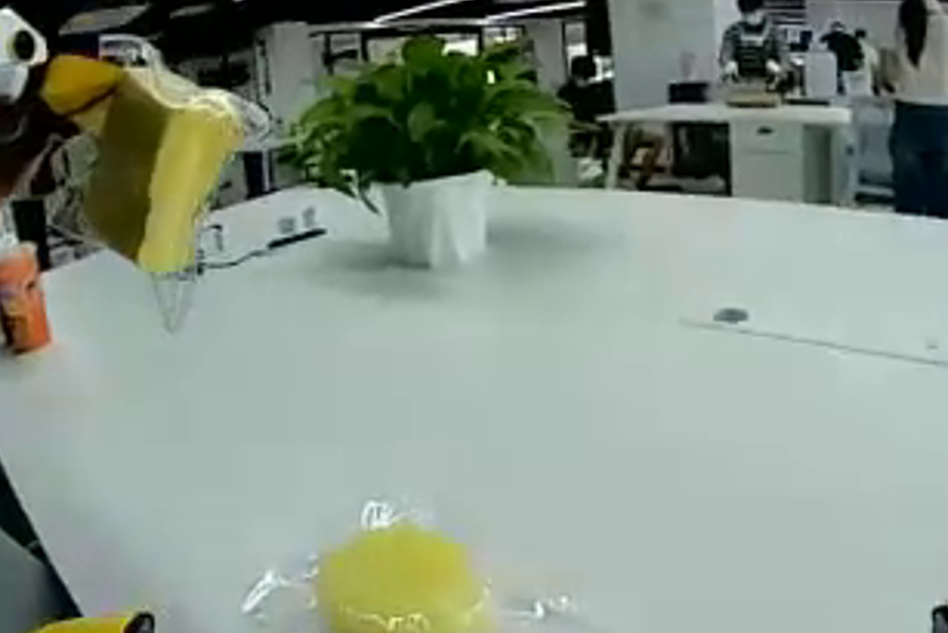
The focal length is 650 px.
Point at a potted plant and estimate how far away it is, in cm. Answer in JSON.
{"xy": [421, 131], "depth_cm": 74.7}
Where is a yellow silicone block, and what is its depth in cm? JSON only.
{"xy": [406, 609], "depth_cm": 26.8}
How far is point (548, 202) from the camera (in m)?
1.270
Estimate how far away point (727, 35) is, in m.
3.811
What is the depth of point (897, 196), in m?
2.453
